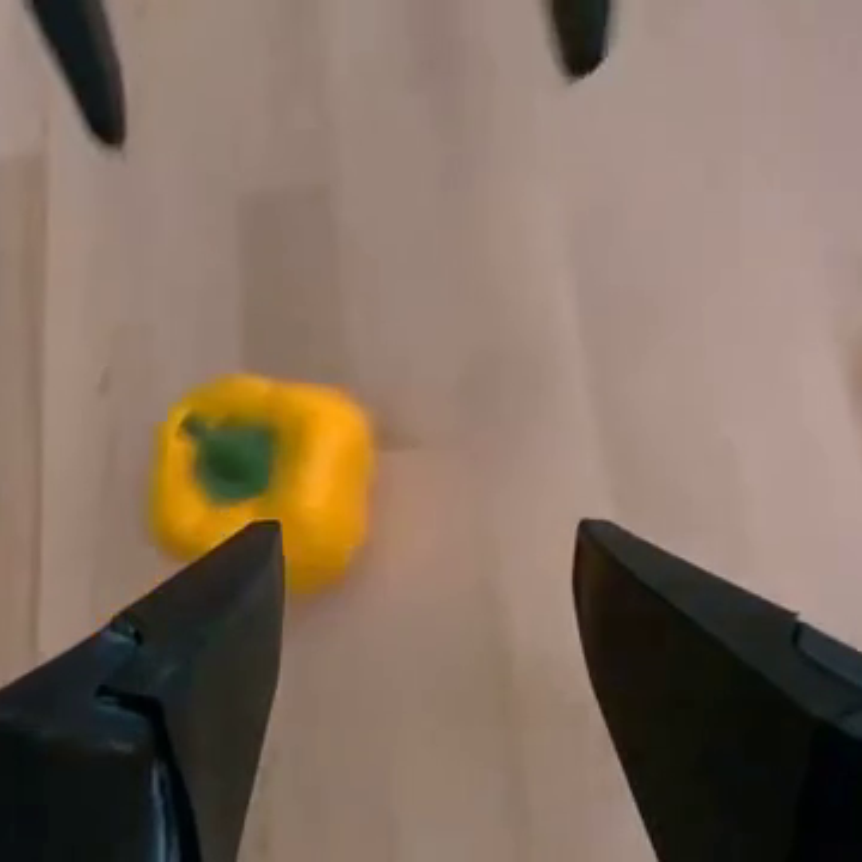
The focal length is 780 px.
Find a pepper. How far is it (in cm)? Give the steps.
Pixel: (266, 441)
Edges: (156, 463), (368, 498)
Apparent size = √((368 − 156)² + (498 − 463)²) = 215 px
True size ≈ 7.1 cm
Depth = focal length × true size / apparent size = 780 × 7.1 / 215 = 25.8 cm
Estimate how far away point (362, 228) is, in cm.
34.6
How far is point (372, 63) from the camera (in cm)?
36.8
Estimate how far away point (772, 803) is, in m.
0.066
